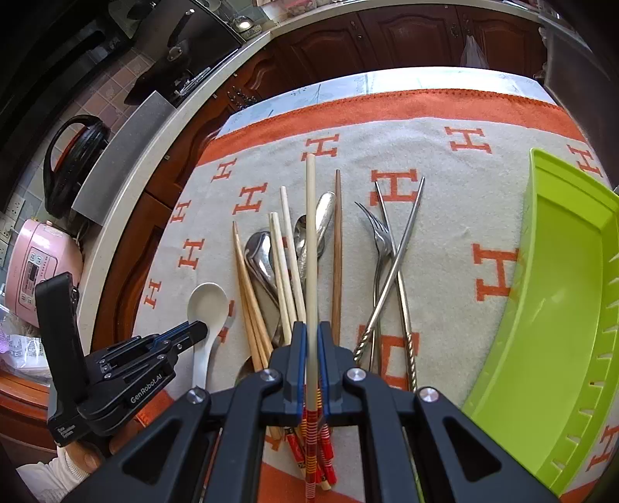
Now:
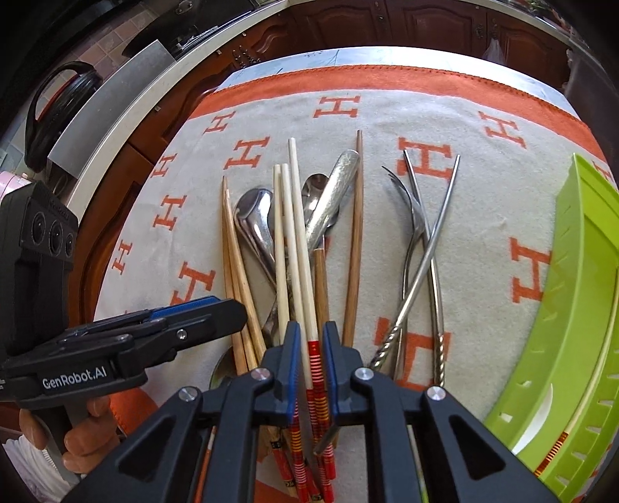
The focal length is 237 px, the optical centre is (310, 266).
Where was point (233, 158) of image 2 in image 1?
[239, 204]
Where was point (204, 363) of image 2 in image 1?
[230, 374]
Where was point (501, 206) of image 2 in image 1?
[464, 216]
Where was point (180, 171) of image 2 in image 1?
[196, 216]
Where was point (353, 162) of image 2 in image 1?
[331, 202]
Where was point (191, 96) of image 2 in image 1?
[196, 140]
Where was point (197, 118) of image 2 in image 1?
[204, 165]
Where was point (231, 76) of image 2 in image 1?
[230, 119]
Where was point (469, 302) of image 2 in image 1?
[434, 305]
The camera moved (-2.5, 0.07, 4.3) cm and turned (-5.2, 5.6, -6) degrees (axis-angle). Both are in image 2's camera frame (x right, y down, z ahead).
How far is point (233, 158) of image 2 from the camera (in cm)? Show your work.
In image 1: (239, 204)
Lens distortion: too large to triangulate
Depth ≈ 22.7 cm
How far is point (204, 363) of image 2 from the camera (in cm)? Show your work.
In image 1: (230, 374)
Lens distortion: too large to triangulate
Depth ≈ 15.9 cm
